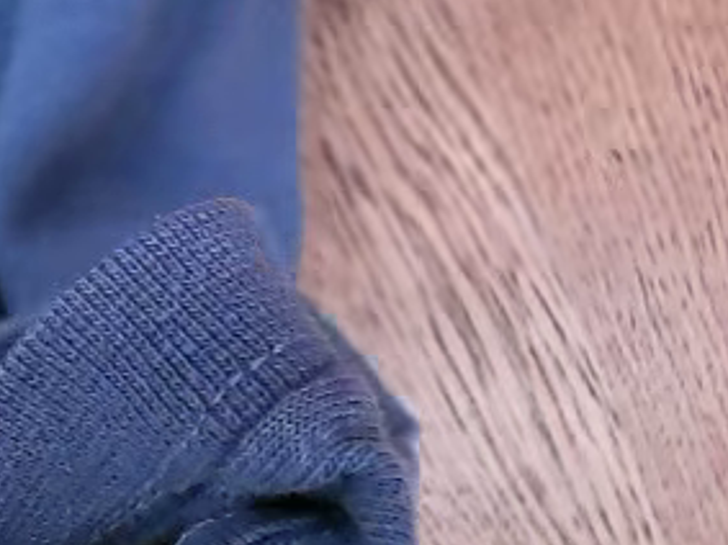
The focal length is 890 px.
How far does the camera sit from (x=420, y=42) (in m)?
0.166

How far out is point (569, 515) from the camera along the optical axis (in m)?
0.181

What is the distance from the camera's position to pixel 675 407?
18.2 cm

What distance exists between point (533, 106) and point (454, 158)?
1.7cm

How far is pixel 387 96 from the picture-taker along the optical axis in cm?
16.6

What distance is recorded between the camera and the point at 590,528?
0.182m

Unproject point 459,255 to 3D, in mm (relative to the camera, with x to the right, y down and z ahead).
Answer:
(18, -3, 171)

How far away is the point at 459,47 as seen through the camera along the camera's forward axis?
0.167m

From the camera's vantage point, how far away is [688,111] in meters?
0.174

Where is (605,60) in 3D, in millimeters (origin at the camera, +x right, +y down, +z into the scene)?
(43, -38, 171)

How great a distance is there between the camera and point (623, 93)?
0.566ft

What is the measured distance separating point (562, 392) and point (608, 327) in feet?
0.049

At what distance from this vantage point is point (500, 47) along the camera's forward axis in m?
0.168

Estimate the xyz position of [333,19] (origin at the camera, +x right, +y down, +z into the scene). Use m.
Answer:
(-0.006, -0.045, 0.163)

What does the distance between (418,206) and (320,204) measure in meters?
0.018
